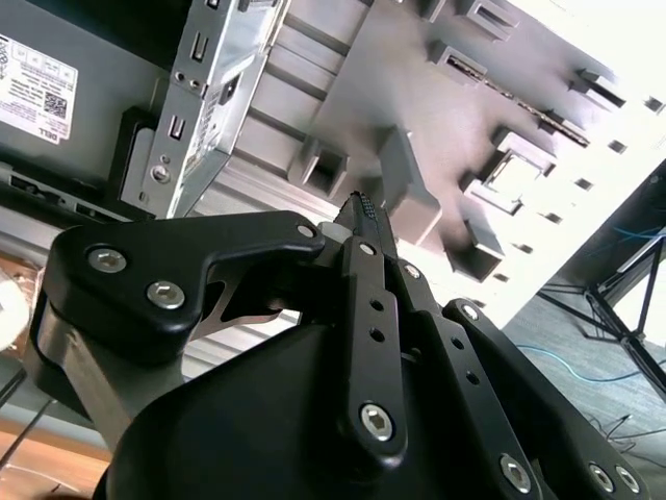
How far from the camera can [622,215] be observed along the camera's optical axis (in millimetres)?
1312

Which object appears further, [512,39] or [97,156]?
[512,39]

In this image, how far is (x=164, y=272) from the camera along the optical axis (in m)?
0.08

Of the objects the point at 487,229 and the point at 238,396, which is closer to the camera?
the point at 238,396

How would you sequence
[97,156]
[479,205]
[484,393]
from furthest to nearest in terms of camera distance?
[479,205] → [97,156] → [484,393]

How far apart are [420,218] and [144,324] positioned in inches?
7.52

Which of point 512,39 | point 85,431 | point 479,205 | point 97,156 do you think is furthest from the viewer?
point 85,431

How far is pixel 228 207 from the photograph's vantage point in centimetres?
40.6

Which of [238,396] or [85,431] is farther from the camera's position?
[85,431]

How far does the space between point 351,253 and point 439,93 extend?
0.27 m

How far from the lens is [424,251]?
0.42 metres

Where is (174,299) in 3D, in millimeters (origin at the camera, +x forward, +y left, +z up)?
(75, 29, -10)

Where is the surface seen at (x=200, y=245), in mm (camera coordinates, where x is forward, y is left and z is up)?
(91, 29, 0)

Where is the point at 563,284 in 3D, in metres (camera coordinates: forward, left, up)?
(1.457, -0.825, -0.136)

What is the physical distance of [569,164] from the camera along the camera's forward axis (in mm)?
362

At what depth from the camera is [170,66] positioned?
0.19m

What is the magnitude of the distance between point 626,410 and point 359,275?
2274 millimetres

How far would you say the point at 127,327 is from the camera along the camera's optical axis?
0.07 metres

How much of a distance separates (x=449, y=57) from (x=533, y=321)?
4.884 ft

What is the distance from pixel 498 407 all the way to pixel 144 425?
0.06 meters

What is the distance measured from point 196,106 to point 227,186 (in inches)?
8.35

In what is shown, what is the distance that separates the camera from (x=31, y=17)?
182mm

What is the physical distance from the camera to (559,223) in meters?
0.40
